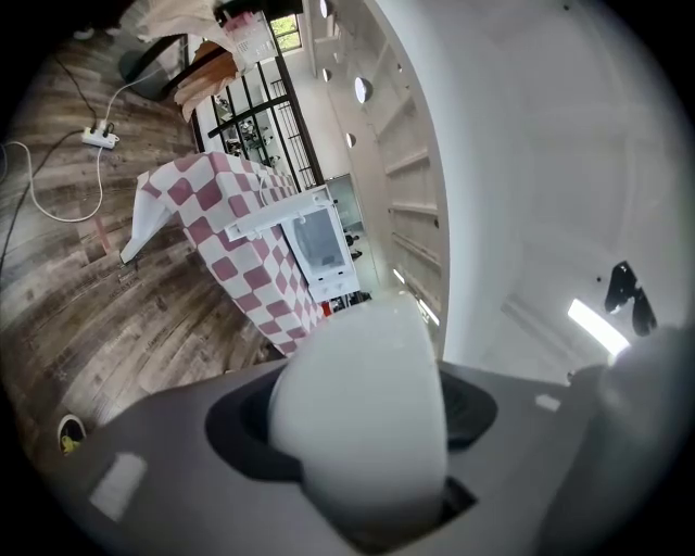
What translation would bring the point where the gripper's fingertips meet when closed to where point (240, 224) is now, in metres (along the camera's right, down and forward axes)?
(-0.241, -0.168, 0.192)

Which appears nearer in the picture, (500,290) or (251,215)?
(251,215)

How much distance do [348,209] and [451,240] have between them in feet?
14.697

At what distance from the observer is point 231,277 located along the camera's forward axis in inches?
18.19

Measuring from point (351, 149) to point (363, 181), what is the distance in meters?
1.112

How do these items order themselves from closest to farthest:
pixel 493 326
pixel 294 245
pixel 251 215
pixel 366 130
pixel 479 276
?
pixel 251 215 → pixel 294 245 → pixel 479 276 → pixel 493 326 → pixel 366 130

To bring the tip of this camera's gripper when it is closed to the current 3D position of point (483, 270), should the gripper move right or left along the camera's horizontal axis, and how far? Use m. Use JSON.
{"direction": "right", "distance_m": 1.895}

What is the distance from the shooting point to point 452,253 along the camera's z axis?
1.748 metres

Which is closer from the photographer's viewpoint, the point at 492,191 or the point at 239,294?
the point at 239,294

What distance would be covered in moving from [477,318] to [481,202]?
197.3cm

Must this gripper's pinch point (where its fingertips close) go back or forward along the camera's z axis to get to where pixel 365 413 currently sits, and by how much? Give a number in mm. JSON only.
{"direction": "back", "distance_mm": 47}

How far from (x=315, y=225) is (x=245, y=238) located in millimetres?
499

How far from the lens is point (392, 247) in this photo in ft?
19.667

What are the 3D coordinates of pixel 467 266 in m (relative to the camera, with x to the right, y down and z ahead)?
(1.535, -0.145, 1.869)

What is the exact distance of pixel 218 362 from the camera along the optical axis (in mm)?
846

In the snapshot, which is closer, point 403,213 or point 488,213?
point 488,213

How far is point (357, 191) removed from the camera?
198.59 inches

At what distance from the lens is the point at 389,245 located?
5.970 m

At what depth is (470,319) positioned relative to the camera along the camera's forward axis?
7.836 feet

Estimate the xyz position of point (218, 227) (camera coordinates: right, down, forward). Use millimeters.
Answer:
(-374, -144, 383)

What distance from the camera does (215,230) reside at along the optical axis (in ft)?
1.267

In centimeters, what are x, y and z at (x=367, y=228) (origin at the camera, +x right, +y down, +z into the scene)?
(62.4, -174.2, 563.3)

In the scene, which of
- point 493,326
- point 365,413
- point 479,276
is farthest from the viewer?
point 493,326

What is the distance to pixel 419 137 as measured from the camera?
2.834 meters

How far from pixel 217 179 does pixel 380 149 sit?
5.835 metres

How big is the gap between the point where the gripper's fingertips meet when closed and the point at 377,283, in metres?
6.199

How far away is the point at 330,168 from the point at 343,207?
54.25 inches
